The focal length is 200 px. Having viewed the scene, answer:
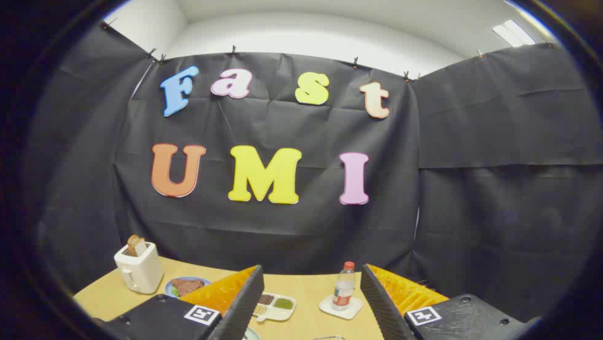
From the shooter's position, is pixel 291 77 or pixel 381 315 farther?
pixel 291 77

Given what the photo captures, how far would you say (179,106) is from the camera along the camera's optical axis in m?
0.905

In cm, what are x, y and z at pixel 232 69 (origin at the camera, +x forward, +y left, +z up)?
(97.0, 42.4, 68.3)

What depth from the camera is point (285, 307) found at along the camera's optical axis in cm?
49.9

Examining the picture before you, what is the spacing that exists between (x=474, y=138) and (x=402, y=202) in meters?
0.575

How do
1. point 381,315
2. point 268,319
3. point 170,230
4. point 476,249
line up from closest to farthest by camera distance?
point 381,315 < point 268,319 < point 476,249 < point 170,230

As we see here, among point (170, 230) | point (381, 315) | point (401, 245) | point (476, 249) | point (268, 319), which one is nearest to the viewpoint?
point (381, 315)

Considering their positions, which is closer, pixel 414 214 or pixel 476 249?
pixel 476 249

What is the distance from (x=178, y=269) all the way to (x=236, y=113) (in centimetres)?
92.5

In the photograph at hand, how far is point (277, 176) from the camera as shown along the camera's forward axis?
980 mm

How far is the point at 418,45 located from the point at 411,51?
0.540 ft

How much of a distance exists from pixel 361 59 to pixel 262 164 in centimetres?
103.2

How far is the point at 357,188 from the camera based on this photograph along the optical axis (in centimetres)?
102.0

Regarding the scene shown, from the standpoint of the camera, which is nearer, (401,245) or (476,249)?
(476,249)

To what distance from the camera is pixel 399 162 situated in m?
1.027

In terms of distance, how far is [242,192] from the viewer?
94.1 centimetres

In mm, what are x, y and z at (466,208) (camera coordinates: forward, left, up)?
(656, -762, -194)

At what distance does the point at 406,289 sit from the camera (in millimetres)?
85

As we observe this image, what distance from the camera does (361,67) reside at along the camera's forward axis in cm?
110.2

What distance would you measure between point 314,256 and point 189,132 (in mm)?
1002

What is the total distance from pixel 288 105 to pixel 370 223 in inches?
33.95

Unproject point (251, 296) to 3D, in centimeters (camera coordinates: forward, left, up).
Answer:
(10.1, 3.6, -9.4)

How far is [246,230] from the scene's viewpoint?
91.4 cm
